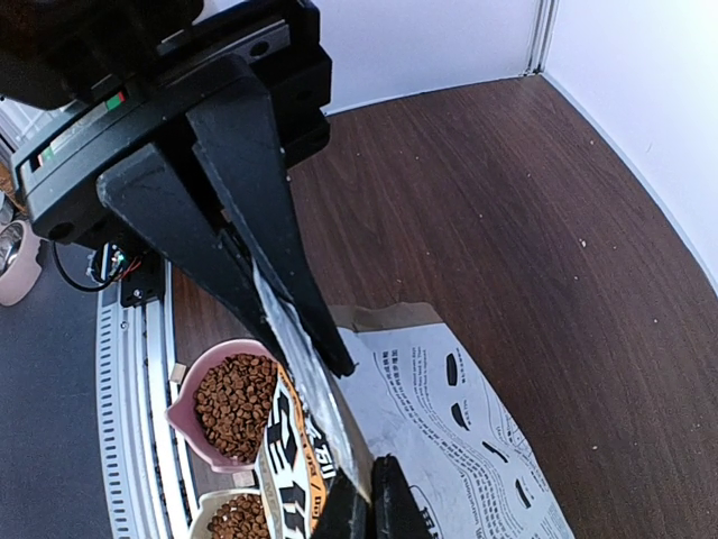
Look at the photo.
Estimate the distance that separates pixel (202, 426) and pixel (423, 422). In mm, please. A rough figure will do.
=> 271
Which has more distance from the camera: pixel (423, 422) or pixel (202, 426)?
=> pixel (202, 426)
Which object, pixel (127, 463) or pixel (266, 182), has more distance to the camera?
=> pixel (127, 463)
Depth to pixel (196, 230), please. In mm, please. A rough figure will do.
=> 87
